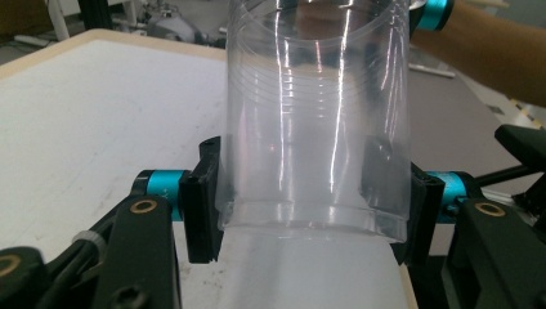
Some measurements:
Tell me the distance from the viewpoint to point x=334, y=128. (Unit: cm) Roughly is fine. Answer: Looks like 8 centimeters.
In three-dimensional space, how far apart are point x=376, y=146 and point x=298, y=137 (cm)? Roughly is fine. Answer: It's about 2 centimeters.
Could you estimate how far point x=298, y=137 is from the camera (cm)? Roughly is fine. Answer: About 8 centimeters from the camera.
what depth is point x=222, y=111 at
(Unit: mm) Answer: Its depth is about 392 millimeters.
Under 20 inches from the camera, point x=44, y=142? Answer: Yes
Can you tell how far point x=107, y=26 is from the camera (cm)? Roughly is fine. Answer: About 123 centimeters from the camera.
